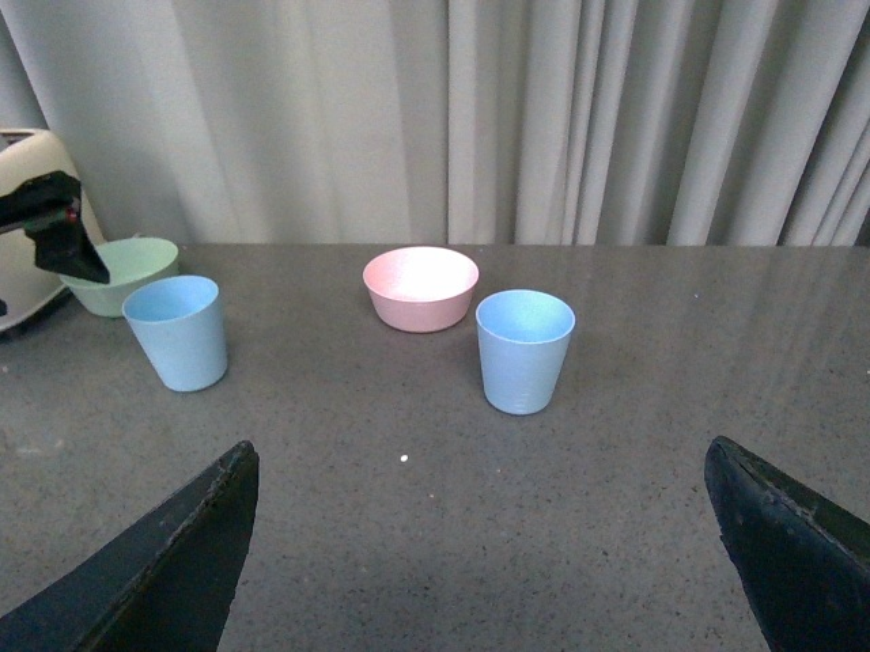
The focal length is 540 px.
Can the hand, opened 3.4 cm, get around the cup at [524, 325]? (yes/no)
no
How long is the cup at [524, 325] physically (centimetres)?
~10.3 cm
